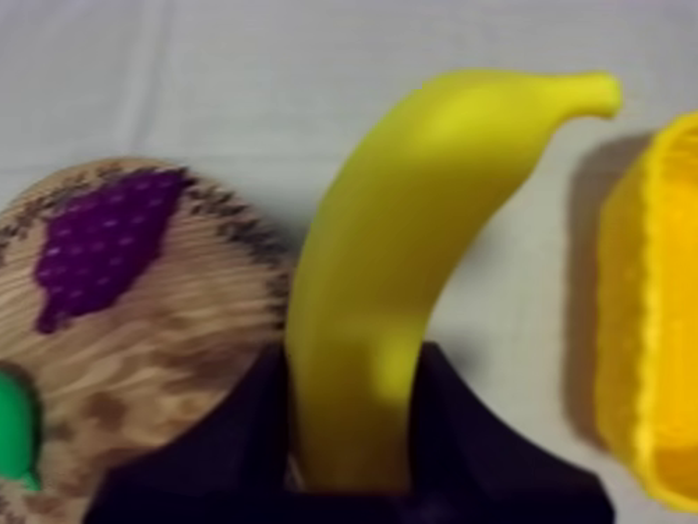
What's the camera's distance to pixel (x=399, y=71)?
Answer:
~35.5 centimetres
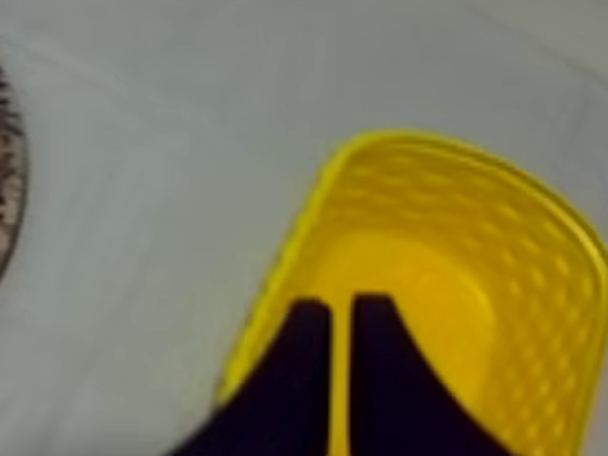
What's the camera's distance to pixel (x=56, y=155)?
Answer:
~52.6 centimetres
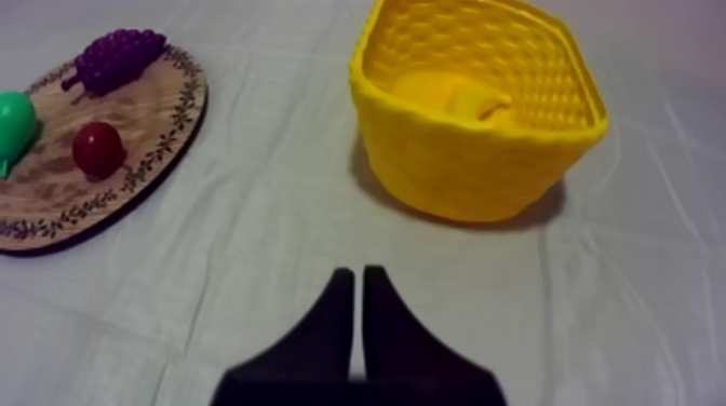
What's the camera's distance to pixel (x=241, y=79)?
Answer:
~41.3 centimetres
